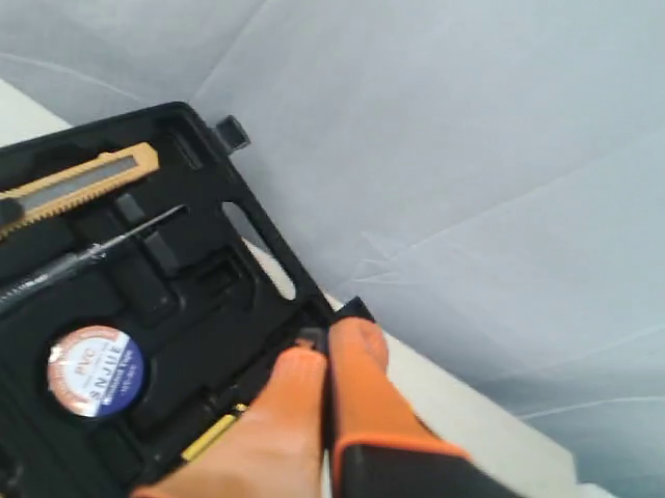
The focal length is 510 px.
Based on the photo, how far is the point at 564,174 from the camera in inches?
14.45

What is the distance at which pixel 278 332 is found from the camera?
391 mm

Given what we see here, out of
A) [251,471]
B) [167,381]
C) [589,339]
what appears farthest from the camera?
[589,339]

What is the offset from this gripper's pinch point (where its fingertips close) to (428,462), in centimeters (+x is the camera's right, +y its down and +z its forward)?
(1.3, -0.2, -5.4)

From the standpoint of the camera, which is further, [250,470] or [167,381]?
[167,381]

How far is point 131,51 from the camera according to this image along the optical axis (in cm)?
38.8

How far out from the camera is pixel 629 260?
40.8 cm

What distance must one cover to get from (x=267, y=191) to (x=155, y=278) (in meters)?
0.14

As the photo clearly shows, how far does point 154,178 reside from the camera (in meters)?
0.37

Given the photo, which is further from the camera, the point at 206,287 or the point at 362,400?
the point at 206,287

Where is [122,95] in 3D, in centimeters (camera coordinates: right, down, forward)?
(-17.1, -10.9, 42.2)

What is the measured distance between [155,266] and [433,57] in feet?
0.75

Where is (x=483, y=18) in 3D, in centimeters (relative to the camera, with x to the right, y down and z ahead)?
(9.0, -12.5, 30.5)

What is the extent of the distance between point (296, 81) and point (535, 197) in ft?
0.65

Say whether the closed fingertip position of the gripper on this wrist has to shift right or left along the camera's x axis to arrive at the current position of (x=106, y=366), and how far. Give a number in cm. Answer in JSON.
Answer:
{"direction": "left", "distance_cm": 13.2}

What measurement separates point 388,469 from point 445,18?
29.9 cm

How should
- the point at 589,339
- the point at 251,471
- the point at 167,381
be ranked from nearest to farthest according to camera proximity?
the point at 251,471, the point at 167,381, the point at 589,339

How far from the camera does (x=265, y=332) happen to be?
1.251 ft

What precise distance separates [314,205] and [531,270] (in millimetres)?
196

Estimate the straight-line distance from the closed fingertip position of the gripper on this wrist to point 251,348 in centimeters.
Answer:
26.1

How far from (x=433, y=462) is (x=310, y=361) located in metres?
0.03

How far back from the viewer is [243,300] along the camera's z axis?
38.0 cm

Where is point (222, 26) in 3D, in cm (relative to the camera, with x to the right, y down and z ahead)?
(-7.4, -13.9, 35.3)

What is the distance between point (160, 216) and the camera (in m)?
0.36

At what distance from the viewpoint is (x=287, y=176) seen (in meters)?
0.44

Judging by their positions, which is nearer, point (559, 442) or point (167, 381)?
point (167, 381)

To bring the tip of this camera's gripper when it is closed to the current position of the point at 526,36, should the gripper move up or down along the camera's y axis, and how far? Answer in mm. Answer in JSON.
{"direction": "up", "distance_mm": 146}
